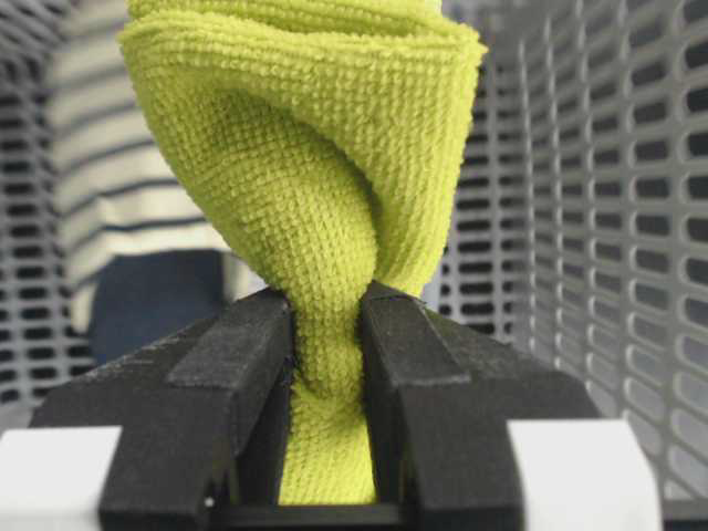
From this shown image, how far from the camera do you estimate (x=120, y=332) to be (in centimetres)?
36.3

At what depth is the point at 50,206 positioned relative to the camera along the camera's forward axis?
1.430ft

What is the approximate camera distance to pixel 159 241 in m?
0.355

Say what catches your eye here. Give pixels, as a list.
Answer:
- yellow cloth (315,166)

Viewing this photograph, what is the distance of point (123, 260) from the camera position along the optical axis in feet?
1.180

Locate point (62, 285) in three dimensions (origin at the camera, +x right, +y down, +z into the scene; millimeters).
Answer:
(-180, 16, 454)

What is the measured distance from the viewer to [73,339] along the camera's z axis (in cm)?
46.4

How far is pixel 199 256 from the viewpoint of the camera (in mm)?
360

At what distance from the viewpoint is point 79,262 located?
368mm

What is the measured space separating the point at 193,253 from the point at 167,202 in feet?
0.096

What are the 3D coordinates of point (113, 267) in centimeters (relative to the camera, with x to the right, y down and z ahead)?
(-11.7, 0.3, 36.1)

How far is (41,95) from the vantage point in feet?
1.410
